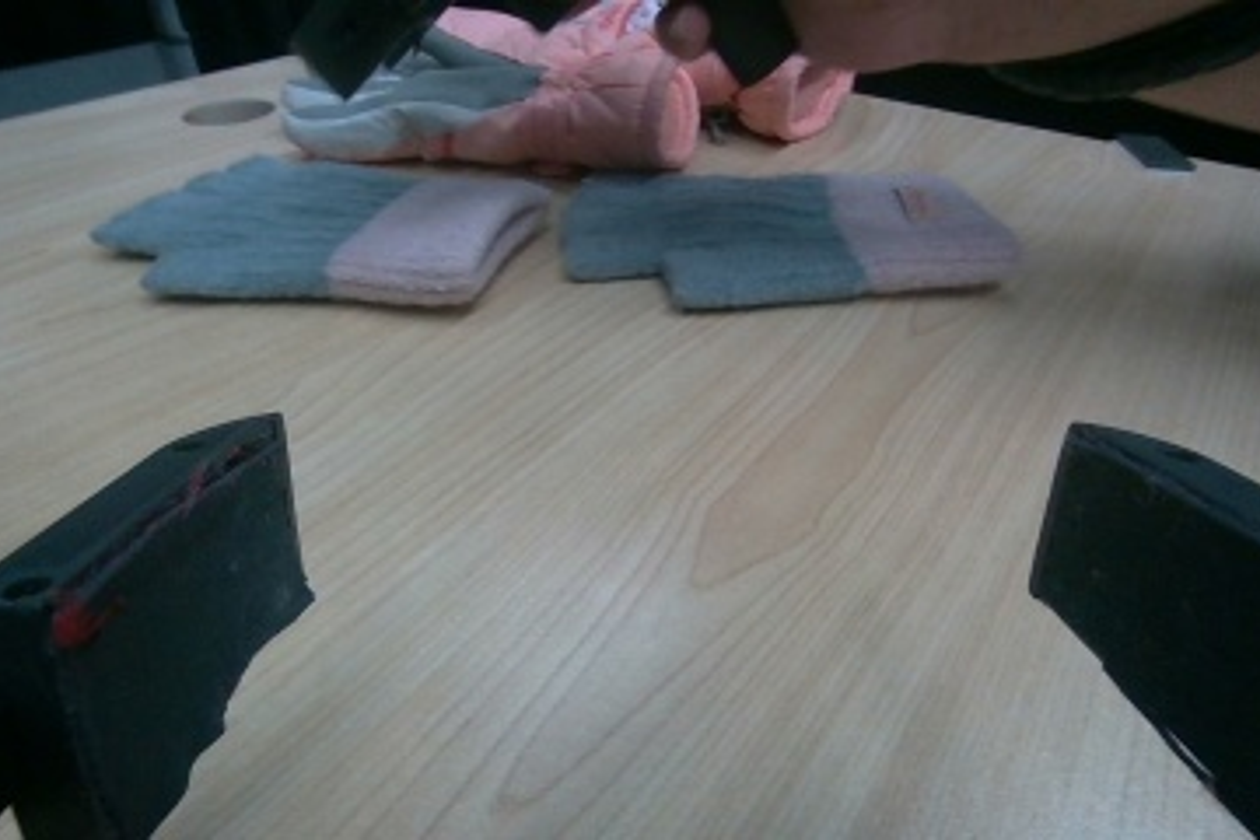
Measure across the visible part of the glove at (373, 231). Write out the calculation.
Real size ~ 15.8 cm
Edges: (107, 223), (530, 237)
Apparent size = sqrt((530 - 107)**2 + (237 - 223)**2) = 423 px
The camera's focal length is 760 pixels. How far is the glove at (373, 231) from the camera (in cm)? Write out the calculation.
Distance = focal length * real size / apparent size = 760 * 15.8 / 423 = 28.4 cm
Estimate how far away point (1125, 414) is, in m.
0.21
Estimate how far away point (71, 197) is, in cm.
33.1
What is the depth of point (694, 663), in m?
0.15
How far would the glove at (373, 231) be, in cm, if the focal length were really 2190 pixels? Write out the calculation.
Distance = focal length * real size / apparent size = 2190 * 15.8 / 423 = 81.8 cm
